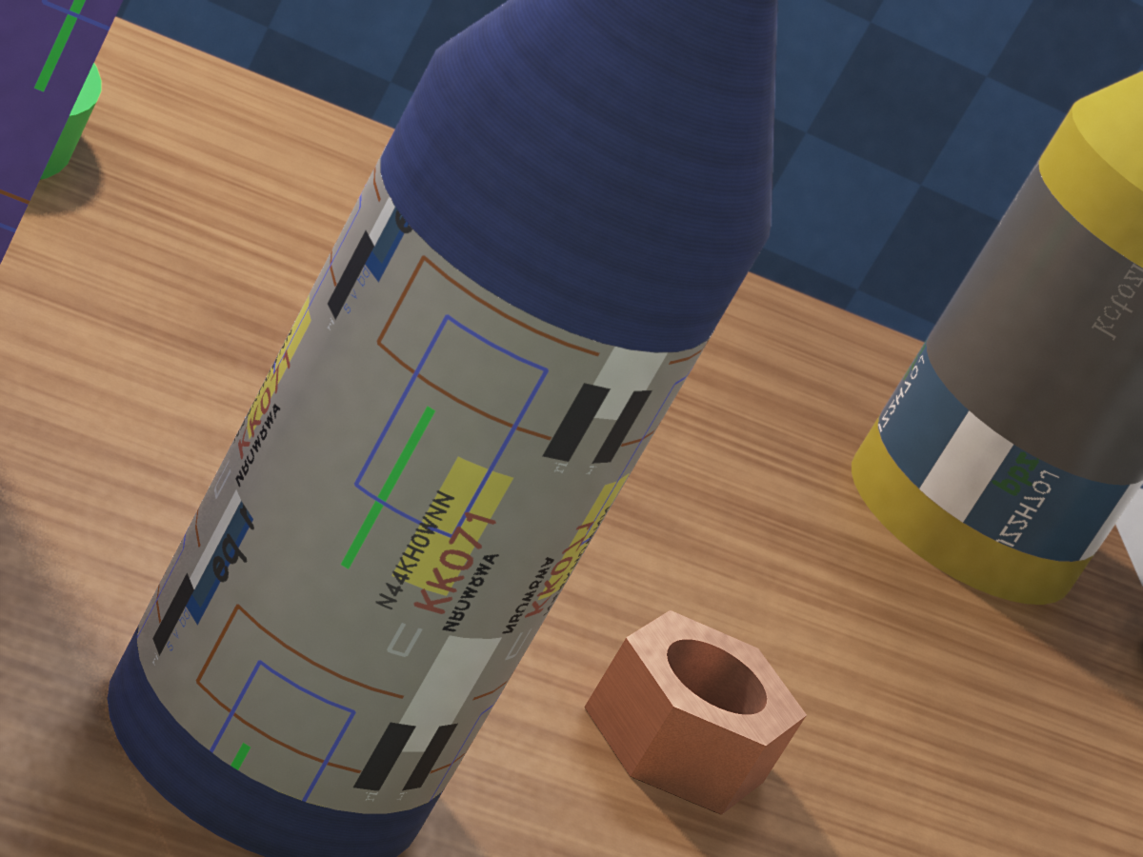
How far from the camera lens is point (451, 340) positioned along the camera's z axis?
1.866ft

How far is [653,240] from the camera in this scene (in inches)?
21.99

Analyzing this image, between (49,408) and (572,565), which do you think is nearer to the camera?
(572,565)

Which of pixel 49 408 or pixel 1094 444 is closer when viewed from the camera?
pixel 49 408

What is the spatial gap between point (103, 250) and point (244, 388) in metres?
0.054

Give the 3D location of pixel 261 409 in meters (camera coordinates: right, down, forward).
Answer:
(-0.057, -0.003, 0.604)

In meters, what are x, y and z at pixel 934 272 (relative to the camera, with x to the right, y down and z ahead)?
(0.140, -0.060, 1.260)

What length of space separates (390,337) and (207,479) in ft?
0.517

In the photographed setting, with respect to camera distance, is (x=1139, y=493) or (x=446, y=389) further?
(x=1139, y=493)

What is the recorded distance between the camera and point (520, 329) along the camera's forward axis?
565mm

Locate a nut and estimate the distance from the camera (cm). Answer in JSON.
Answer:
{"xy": [694, 711], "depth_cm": 69.7}

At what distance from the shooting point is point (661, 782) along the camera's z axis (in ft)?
2.309

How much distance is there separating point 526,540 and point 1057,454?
282 millimetres

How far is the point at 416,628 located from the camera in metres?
0.595

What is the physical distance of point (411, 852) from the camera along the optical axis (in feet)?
2.110

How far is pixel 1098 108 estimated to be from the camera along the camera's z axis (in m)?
0.829

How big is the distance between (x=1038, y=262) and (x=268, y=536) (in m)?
0.297

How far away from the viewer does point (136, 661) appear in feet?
2.059
